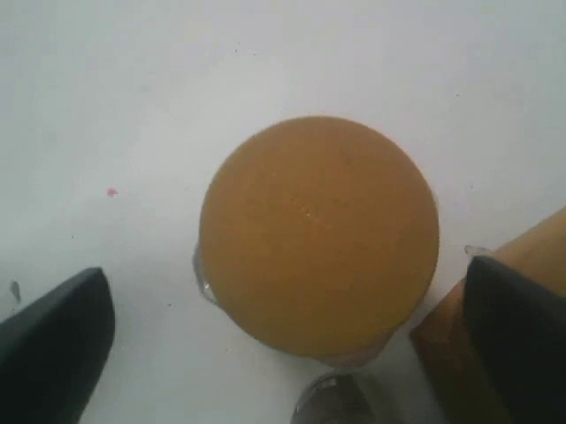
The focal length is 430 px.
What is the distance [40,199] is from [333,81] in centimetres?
24.7

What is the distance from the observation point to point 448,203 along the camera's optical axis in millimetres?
323

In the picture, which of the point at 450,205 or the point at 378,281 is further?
the point at 450,205

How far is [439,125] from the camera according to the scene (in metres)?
0.34

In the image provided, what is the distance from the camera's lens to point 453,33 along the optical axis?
35.5 centimetres

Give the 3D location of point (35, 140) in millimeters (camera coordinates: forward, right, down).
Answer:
(352, -197, -42)

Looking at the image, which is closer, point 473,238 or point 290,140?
point 290,140

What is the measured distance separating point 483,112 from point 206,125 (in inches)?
8.47

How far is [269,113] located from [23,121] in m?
0.20

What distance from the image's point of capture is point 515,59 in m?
0.35

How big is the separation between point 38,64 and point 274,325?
1.092ft

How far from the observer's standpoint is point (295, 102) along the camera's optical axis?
0.35 m

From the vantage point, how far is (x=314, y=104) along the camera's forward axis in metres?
0.35

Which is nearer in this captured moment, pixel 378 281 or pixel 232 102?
pixel 378 281

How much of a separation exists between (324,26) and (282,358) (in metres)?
0.26

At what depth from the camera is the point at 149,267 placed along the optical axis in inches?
12.75

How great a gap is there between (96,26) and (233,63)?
0.407 feet

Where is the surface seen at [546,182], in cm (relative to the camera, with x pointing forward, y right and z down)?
(32.3, 19.4, -0.7)

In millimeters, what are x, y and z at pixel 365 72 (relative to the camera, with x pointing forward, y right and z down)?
(351, 67, -96)

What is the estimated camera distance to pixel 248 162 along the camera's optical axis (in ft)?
0.55

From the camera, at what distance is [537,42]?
349 mm
